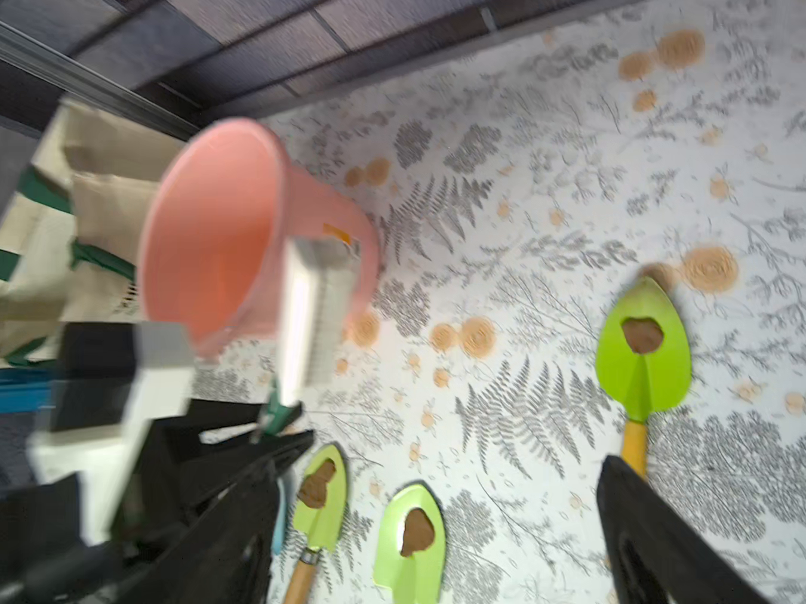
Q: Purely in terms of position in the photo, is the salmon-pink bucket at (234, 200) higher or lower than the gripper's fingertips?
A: Higher.
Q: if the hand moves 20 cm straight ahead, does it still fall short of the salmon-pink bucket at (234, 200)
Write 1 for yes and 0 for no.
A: 1
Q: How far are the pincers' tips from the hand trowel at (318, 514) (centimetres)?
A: About 44.5 cm.
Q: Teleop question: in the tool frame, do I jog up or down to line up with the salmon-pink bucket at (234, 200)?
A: Down.
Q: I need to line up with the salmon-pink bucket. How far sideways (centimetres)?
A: Left: 23.3 cm.
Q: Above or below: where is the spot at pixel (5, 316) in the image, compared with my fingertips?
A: Above.
